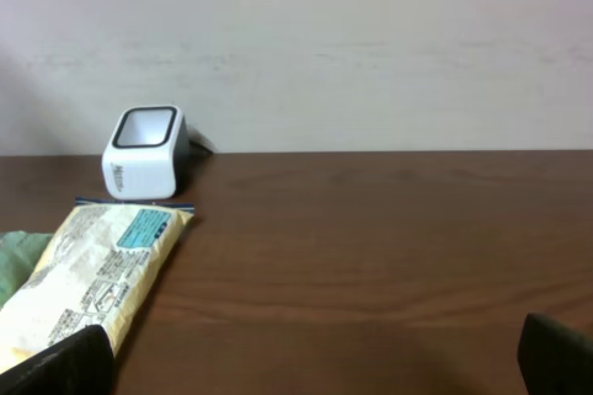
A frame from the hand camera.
If the robot was trying to centre the long packet seen at (85, 288), did its aim overshoot to the right? Yes
If a conveyor moved the long packet seen at (85, 288) sideways until it reached the gripper, would it carry the long packet seen at (85, 288) left or right in the camera image? Right
